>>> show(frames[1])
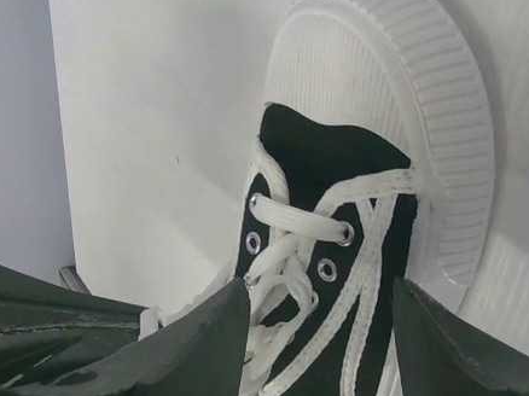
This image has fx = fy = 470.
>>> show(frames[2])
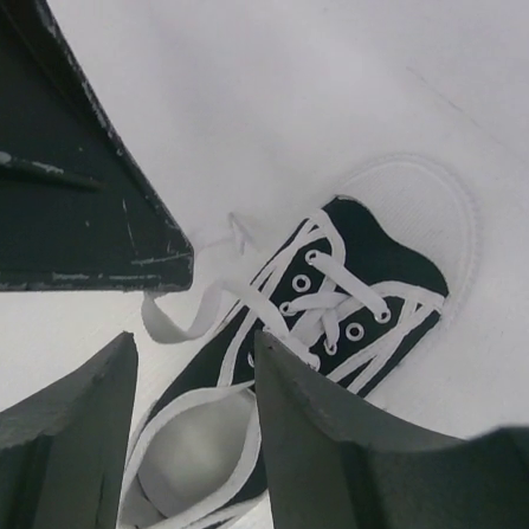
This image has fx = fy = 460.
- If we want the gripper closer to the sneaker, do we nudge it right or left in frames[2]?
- right
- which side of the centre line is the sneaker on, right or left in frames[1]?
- right
